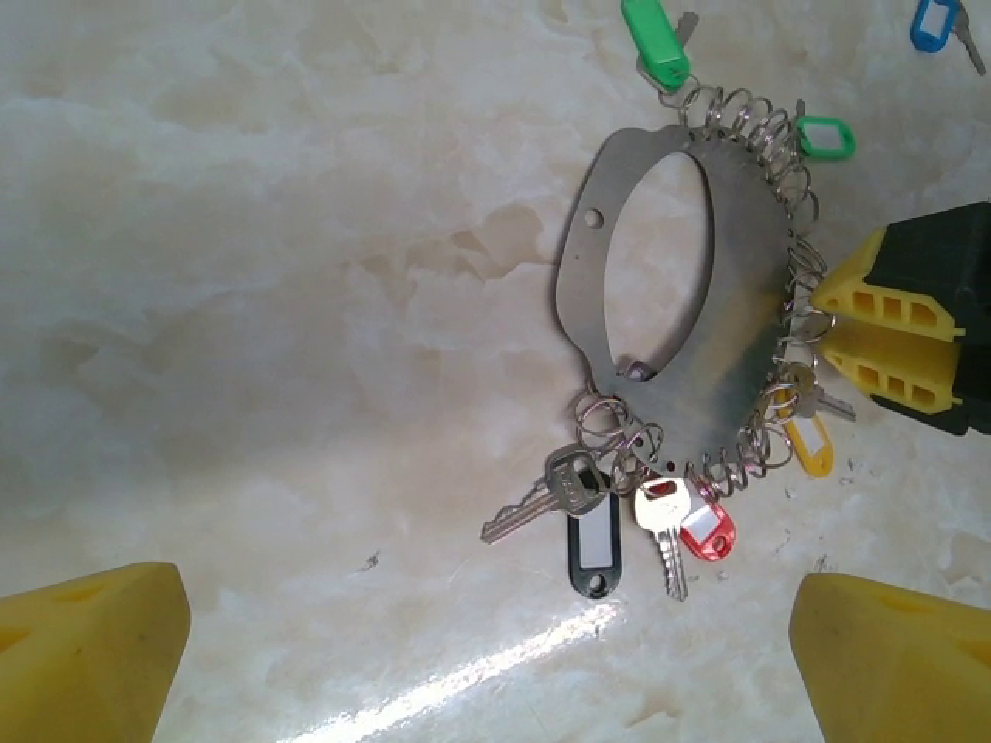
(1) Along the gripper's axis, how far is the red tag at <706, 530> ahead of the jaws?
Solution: Approx. 134 millimeters
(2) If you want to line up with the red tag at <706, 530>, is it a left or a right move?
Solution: Right
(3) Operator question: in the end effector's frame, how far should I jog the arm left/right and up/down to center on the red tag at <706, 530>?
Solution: 92 millimeters to the right; 99 millimeters down
